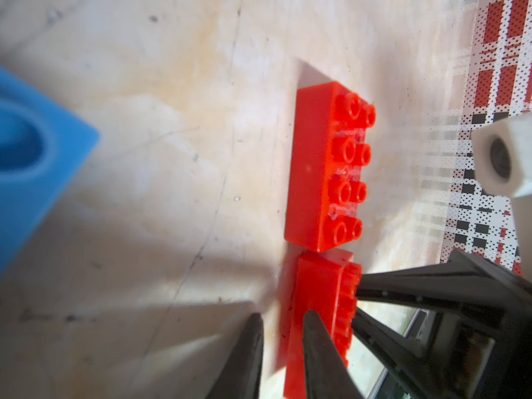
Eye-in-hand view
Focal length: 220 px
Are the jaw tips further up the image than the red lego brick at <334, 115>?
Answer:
No.
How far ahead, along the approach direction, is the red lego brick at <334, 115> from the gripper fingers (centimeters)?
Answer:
Approx. 2.8 centimeters.
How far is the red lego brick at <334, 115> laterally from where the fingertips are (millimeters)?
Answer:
Estimate: 21 millimeters to the right.
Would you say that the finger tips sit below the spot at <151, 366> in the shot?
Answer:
No.
